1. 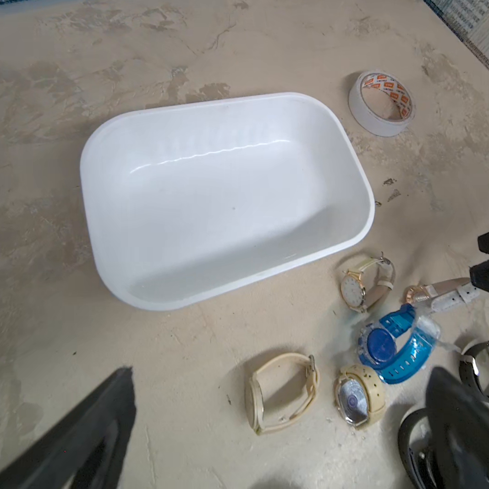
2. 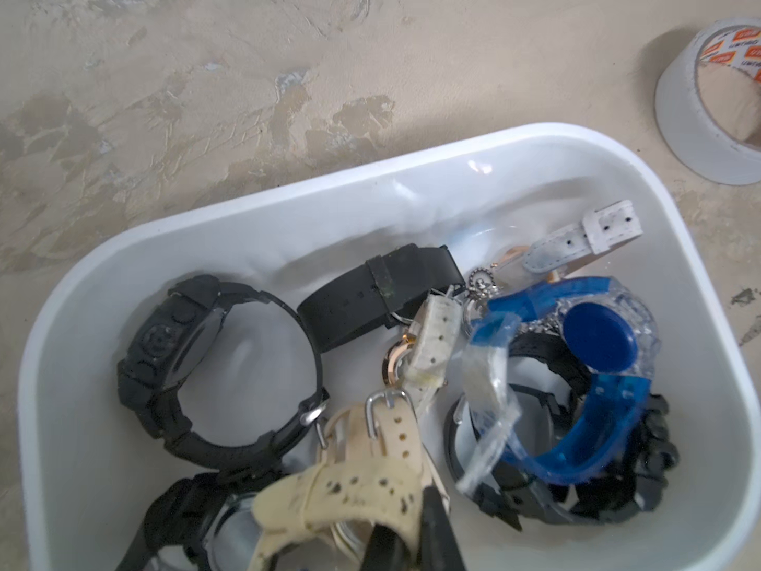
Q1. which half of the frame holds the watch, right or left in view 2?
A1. left

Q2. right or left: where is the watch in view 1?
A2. right

